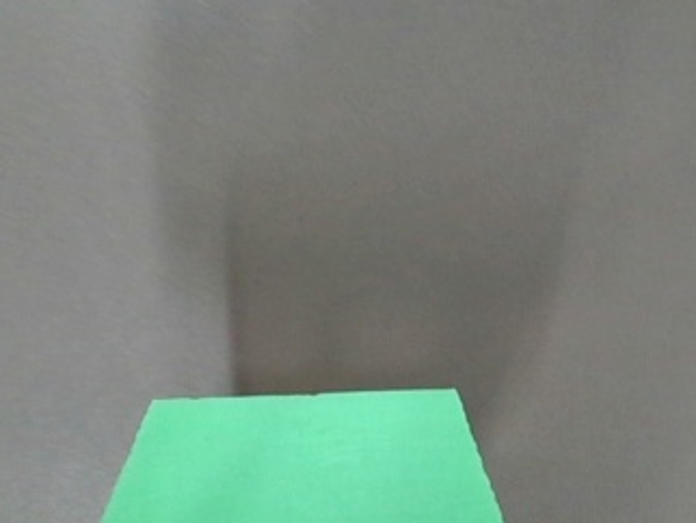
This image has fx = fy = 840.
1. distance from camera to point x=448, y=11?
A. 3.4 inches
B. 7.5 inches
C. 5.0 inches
B
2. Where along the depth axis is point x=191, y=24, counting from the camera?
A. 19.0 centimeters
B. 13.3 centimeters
A
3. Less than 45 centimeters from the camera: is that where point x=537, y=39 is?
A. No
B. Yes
B
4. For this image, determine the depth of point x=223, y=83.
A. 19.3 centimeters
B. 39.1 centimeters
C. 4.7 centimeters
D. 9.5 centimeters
A
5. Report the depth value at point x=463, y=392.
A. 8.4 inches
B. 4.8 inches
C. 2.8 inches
A
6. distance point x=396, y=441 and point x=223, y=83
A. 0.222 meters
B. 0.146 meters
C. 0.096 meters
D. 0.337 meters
C
